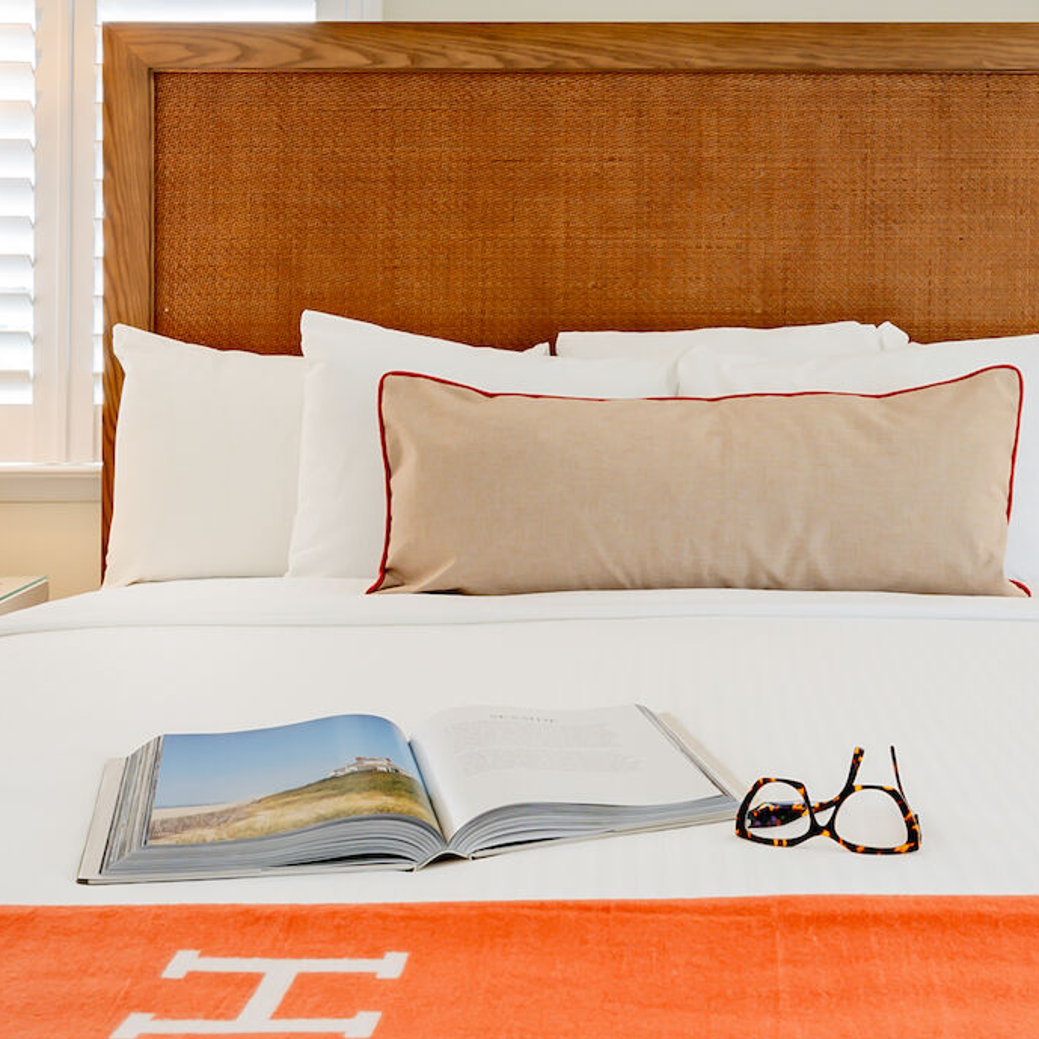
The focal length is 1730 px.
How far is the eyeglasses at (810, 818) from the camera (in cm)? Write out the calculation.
Edges: (736, 815), (919, 820)
Actual span ≈ 14.1 cm
Apparent span = √((919 - 736)² + (820 - 815)²) = 183 px
Depth = focal length × actual span / apparent span = 1730 × 14.1 / 183 = 133.3 cm
